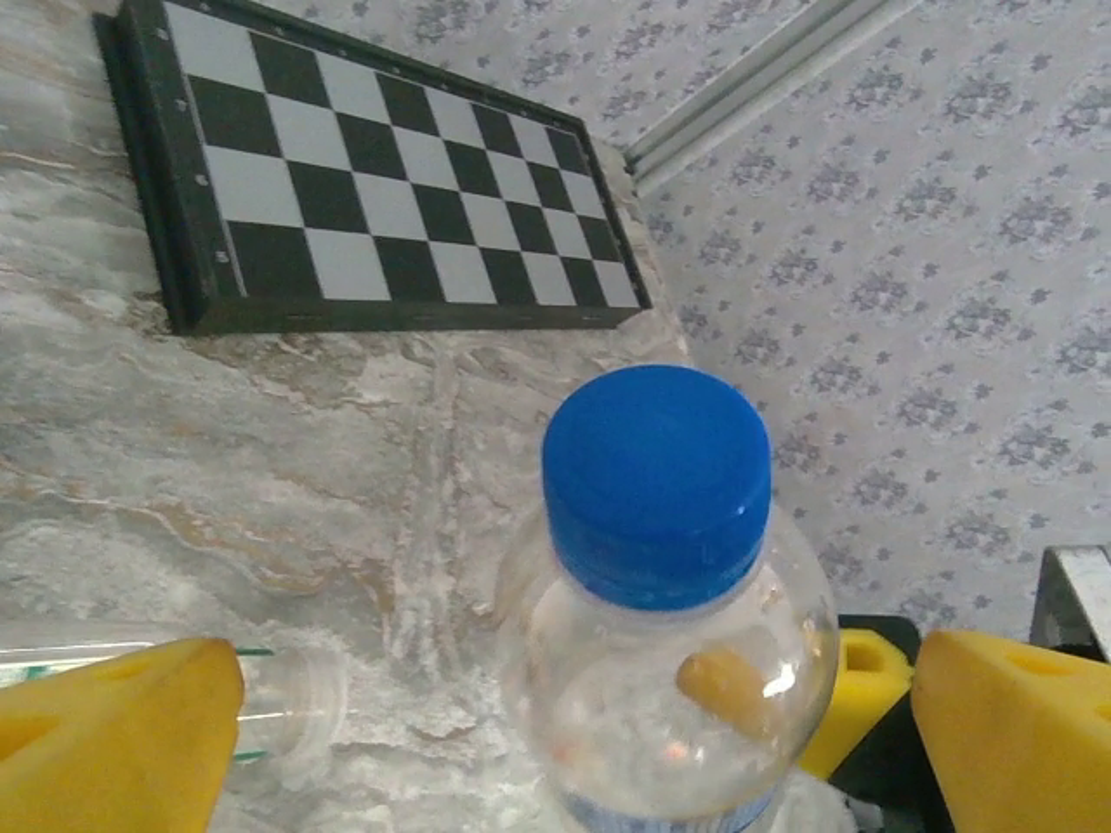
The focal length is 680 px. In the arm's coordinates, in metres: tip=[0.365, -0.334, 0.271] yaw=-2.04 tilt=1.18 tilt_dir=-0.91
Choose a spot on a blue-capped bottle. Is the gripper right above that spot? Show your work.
Blue-capped bottle: at (650, 573)
Where the gripper would land: (86, 765)
Error right in the picture: about -0.004 m
Error up in the picture: about 0.009 m
Picture right, in the arm's axes = (cos(yaw), sin(yaw)) = (cos(-2.04), sin(-2.04)) = (-0.452, -0.892)
Picture up, in the arm's axes = (-sin(yaw), cos(yaw)) = (0.892, -0.452)
Move = error right * picture right + error up * picture up = -0.004 * (-0.452, -0.892) + 0.009 * (0.892, -0.452) = (0.010, 0.000) m
Goal = tip + move = (0.365, -0.334) + (0.010, 0.000) = (0.375, -0.334) m
Distance to move = sqrt(0.010^2 + 0.000^2) = 0.010 m
Lined up (within 0.02 m)? 0.010 < 0.02, so yes
